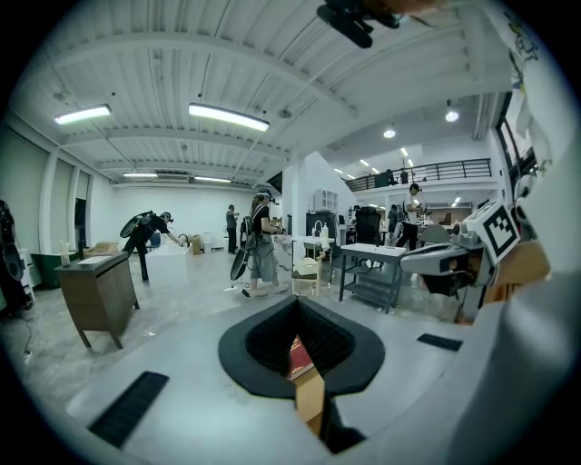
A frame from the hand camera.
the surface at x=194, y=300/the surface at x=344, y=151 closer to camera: The surface at x=194, y=300.
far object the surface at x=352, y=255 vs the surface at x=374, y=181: The surface at x=374, y=181.
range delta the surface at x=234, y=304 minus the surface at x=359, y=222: -110 cm.
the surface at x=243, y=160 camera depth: 327 cm.
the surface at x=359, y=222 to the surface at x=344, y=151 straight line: 271 cm.
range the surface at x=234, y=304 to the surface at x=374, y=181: 634 cm.
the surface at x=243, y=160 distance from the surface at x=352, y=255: 343 cm.
